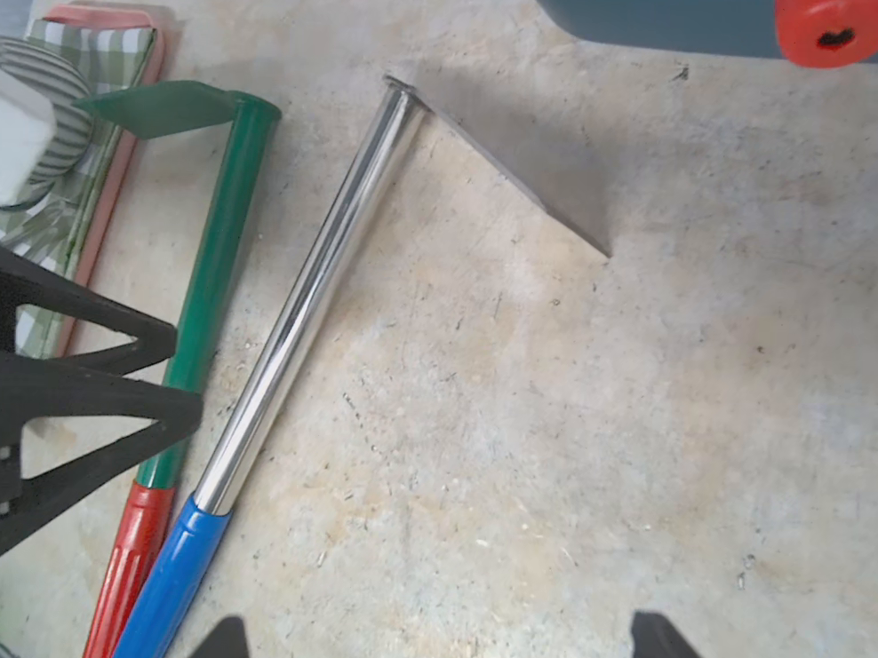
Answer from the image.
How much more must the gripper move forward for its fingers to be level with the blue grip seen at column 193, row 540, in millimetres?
Roughly 170 millimetres ahead of the tips.
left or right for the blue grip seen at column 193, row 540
I'd say left.
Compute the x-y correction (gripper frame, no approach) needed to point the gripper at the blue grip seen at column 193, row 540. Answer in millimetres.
Move 139 millimetres to the left and 174 millimetres down.
